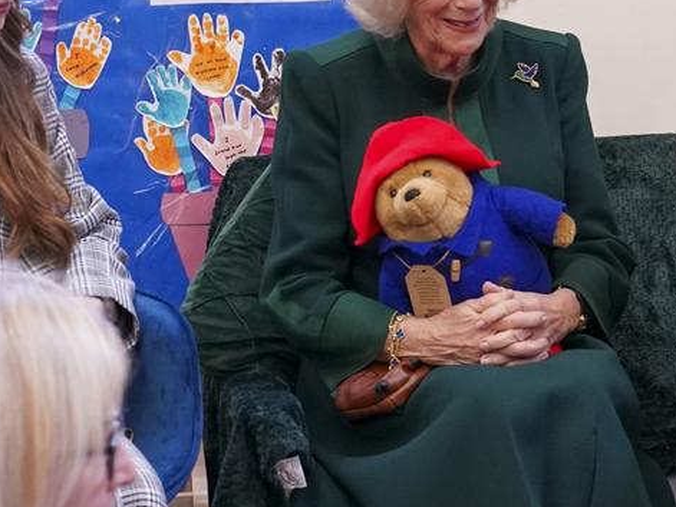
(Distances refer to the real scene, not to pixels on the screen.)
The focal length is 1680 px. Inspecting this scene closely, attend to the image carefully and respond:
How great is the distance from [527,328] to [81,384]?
1291mm

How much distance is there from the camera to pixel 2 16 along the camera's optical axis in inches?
112

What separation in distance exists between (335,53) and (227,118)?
664 millimetres

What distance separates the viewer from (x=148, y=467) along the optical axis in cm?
273

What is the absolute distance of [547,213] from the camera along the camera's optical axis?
9.34ft

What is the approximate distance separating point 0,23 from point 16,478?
4.64 ft

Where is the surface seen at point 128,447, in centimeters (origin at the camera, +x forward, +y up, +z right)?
(256, -29, -31)

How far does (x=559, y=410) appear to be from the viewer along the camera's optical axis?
2666 mm

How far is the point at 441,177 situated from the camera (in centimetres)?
280

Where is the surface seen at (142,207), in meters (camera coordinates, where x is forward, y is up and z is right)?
(3.65, 0.10, -0.41)

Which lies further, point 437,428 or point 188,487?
point 188,487

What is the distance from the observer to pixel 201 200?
366 cm

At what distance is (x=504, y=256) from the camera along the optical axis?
9.38 ft

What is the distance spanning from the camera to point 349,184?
9.73 ft

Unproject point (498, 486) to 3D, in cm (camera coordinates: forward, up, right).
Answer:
(260, -36, 25)

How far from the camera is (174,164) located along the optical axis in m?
3.64

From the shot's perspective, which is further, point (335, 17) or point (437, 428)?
point (335, 17)

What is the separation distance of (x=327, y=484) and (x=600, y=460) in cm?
44

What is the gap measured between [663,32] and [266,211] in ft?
3.46

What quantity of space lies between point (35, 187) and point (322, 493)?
27.7 inches
